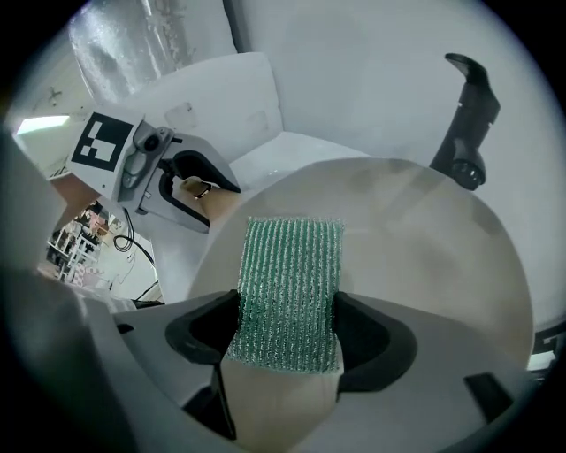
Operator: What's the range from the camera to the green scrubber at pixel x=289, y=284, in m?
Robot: About 0.083 m
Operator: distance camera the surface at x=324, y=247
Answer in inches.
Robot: About 3.6 in
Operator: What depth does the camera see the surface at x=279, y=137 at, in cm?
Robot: About 32.3 cm
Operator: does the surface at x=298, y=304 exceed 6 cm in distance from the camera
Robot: Yes
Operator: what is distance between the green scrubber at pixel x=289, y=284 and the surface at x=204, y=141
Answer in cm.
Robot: About 19.4 cm
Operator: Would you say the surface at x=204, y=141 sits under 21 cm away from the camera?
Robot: Yes
